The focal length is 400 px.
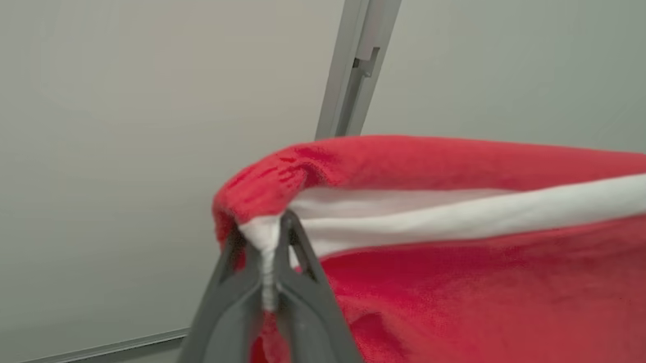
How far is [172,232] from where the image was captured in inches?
19.05

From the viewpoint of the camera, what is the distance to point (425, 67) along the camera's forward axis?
0.531 m

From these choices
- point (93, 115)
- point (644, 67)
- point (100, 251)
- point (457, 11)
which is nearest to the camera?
point (93, 115)

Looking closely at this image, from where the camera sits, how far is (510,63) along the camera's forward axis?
1.947 ft

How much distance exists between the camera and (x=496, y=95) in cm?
62.0

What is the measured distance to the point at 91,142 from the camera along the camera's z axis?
1.225ft

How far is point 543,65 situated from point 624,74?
0.704 ft

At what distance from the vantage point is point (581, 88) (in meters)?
0.701

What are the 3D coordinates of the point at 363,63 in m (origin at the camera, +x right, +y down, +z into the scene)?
(0.047, -0.139, 0.486)

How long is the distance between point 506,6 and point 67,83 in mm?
513

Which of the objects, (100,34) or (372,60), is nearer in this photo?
(100,34)

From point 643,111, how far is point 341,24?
705mm

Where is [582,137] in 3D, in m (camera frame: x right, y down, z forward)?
(0.478, -0.082, 0.791)

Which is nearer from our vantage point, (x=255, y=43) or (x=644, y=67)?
(x=255, y=43)

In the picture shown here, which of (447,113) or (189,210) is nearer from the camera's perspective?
(189,210)

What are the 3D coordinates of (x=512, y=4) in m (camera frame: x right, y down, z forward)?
(0.237, -0.223, 0.532)

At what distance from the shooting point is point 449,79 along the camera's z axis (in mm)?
561

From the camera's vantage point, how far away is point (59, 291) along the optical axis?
0.449m

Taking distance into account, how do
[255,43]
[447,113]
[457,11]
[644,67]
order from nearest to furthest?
[255,43] < [457,11] < [447,113] < [644,67]

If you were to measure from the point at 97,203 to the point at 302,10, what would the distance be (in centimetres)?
29.8

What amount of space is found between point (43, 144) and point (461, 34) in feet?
1.614

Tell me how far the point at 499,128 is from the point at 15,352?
2.525 ft

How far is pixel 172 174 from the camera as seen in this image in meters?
0.438
